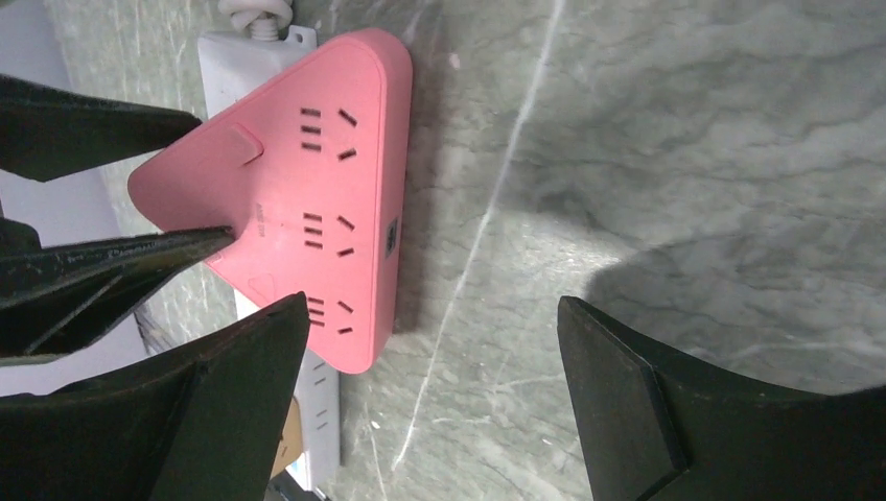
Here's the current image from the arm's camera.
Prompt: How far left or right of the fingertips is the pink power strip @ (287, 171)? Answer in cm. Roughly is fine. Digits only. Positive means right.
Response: -6

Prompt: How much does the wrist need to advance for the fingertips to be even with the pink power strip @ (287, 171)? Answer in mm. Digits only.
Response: 53

